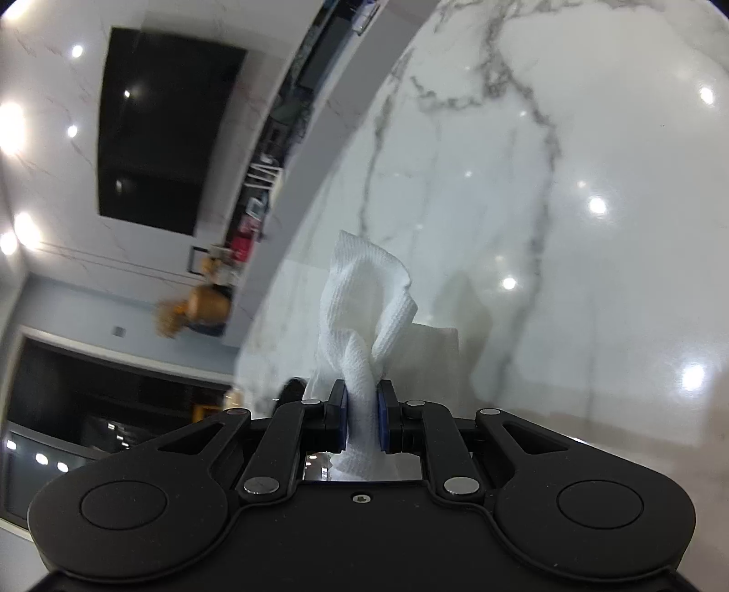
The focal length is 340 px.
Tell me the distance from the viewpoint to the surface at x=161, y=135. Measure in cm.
131.1 centimeters
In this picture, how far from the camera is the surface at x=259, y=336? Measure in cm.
68.4 centimeters
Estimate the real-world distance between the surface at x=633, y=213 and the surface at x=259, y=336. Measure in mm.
673 millimeters
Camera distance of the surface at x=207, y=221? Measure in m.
1.921 meters
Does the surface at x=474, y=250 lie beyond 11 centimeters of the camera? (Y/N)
Y
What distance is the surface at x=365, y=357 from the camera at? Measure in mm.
126 millimeters
